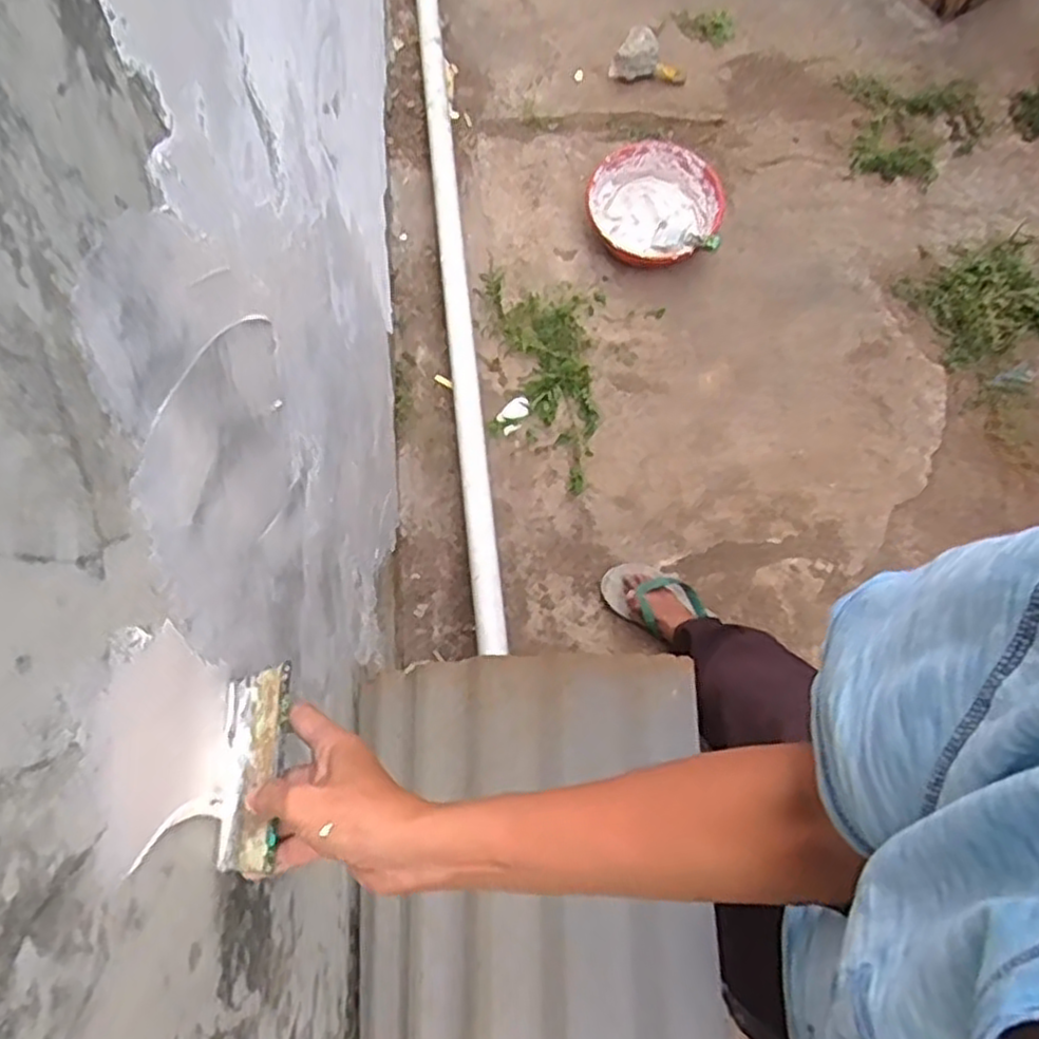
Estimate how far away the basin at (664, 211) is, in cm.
151.7
